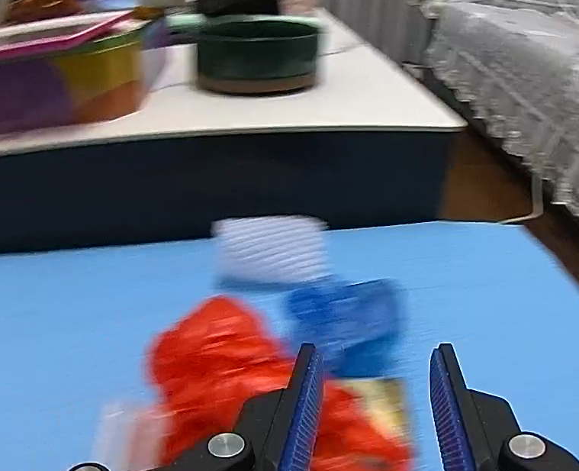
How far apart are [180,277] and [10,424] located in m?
0.181

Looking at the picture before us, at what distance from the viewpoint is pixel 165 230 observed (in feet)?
1.353

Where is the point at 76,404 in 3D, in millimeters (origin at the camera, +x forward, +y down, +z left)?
(269, 106, 142)

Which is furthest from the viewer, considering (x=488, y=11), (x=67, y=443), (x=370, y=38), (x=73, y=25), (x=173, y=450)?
(x=370, y=38)

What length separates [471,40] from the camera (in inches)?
52.39

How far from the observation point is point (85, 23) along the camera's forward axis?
0.418 meters

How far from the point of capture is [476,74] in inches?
51.77

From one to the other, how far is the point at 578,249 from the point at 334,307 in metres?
0.953

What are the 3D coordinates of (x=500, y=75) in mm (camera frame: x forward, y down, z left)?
(1169, -458, -578)

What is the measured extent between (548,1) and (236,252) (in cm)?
186.7

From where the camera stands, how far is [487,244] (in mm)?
412

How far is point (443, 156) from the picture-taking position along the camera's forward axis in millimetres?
410

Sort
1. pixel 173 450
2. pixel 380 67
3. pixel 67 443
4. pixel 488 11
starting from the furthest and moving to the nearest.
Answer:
1. pixel 488 11
2. pixel 380 67
3. pixel 67 443
4. pixel 173 450

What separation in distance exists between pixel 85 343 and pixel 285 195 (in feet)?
0.685

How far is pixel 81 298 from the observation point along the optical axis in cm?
35.2

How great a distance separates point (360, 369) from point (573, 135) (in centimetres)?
90.0

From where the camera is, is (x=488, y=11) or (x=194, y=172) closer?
(x=194, y=172)

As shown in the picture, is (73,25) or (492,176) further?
(492,176)

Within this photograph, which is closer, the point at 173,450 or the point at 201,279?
the point at 173,450

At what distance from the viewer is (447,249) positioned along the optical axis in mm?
406

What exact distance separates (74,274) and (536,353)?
1.233 ft

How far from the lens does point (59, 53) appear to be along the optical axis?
35.2cm

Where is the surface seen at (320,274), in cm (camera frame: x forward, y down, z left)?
(36.2, 3.0, -2.3)
